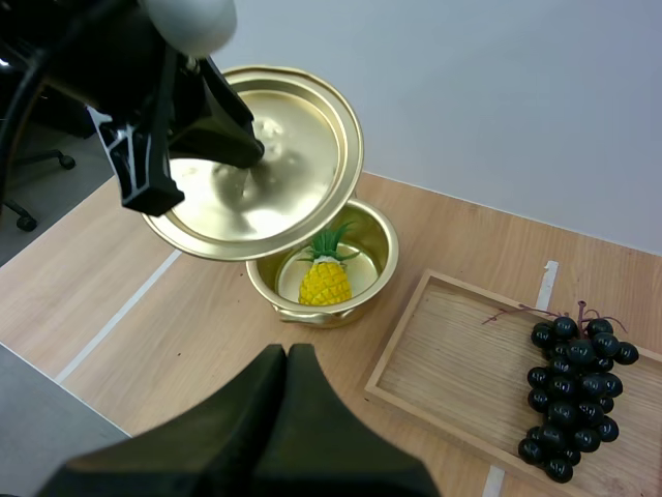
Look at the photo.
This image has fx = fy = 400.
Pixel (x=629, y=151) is 5.1 inches above the table.
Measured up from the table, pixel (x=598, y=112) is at 6.5 inches.
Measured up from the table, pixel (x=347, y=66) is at 6.5 inches.
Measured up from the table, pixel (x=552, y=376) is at 1.8 inches.
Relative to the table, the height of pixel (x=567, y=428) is 2.1 inches.
